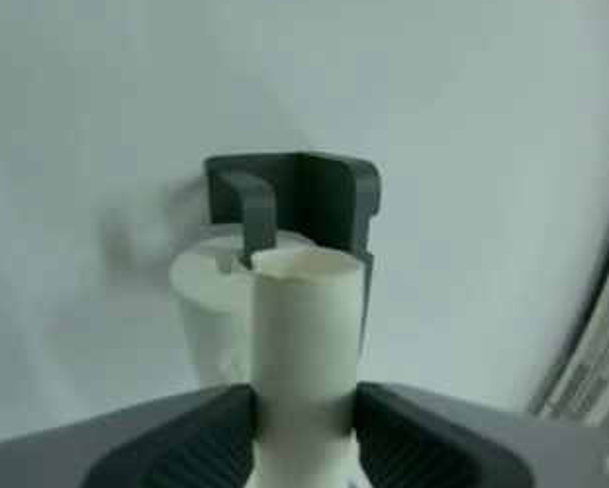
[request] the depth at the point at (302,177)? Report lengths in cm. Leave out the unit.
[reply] 22.9
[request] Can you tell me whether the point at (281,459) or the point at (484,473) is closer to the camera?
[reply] point at (484,473)
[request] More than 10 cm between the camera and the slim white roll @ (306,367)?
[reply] No
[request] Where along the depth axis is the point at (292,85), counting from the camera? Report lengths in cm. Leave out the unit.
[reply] 21.1
